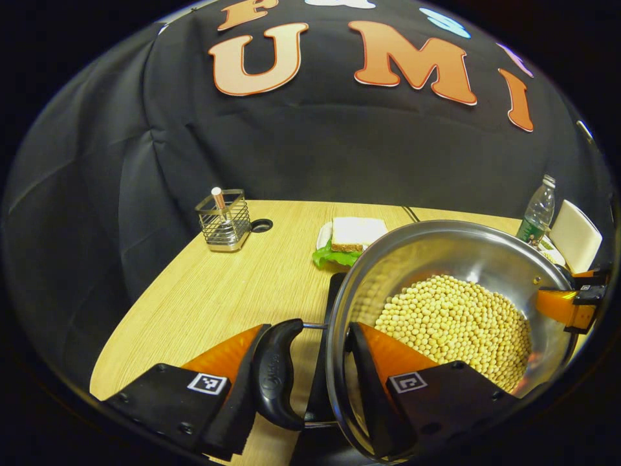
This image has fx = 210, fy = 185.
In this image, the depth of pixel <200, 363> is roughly 7.2 centimetres.
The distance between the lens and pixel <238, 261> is 36.0 centimetres.
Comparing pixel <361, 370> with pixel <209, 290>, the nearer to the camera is pixel <361, 370>.
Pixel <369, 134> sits 45.6 centimetres from the camera.
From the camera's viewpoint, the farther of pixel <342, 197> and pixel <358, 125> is pixel <342, 197>.
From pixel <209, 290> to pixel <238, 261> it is 8.6 centimetres.
